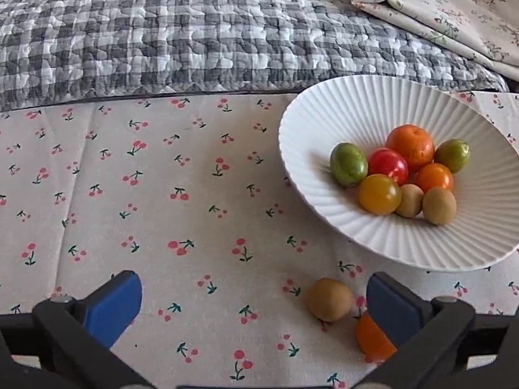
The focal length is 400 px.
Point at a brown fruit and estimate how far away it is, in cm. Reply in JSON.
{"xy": [330, 298], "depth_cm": 23.1}
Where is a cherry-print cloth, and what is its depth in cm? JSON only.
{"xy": [151, 208], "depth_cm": 29.7}
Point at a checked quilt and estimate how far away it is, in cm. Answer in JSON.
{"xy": [151, 35], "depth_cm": 38.4}
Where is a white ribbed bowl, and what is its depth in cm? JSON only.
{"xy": [368, 105], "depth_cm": 35.9}
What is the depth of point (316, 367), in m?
0.22
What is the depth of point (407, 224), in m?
0.28
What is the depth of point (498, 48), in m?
0.44
